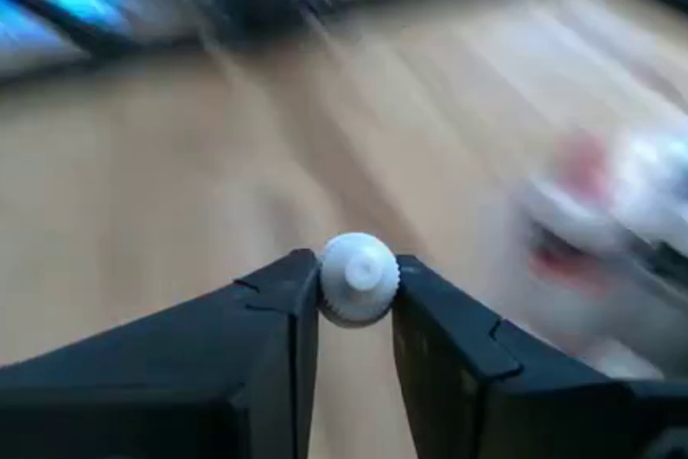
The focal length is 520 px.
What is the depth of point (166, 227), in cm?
35.5
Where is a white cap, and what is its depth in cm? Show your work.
Pixel: (357, 281)
Edge pixels: (358, 233), (358, 327)
Apparent size = 327 - 233 = 94 px
Real size ≈ 1.7 cm
Distance from the camera = focal length × real size / apparent size = 520 × 1.7 / 94 = 9.4 cm
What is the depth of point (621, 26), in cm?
47.0
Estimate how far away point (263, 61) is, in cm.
51.5
